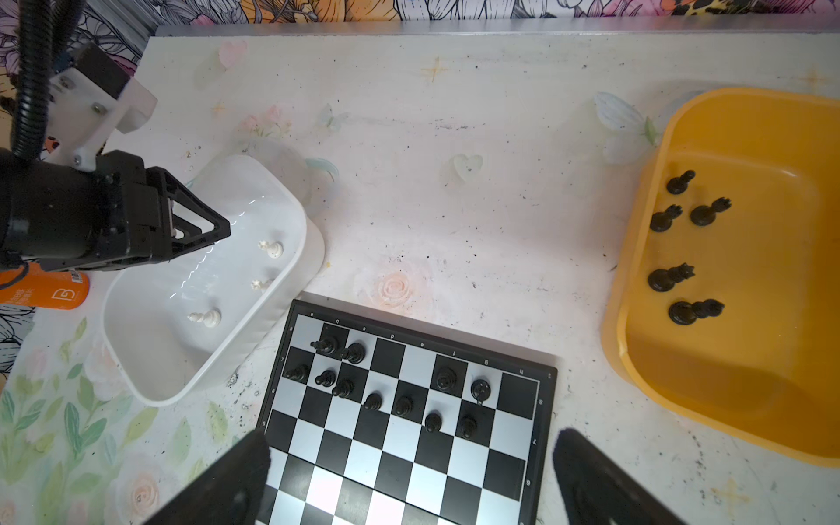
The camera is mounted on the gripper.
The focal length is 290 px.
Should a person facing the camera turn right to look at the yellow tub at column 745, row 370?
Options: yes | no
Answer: no
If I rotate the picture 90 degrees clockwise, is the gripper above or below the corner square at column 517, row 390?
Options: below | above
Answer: above
